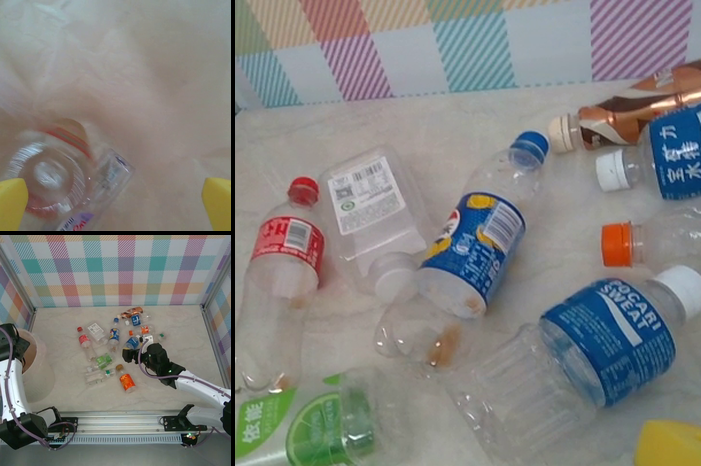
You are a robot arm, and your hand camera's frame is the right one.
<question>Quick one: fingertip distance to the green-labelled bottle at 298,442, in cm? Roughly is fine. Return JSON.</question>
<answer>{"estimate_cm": 19}</answer>
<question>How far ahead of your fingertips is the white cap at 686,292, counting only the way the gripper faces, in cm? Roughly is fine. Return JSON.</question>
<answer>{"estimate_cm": 16}</answer>
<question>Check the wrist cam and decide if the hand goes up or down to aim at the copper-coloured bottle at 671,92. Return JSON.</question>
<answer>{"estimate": "up"}</answer>
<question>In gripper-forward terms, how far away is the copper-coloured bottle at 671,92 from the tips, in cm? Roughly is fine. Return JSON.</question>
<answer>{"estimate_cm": 31}</answer>
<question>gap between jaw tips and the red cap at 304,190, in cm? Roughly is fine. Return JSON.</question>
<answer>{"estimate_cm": 40}</answer>
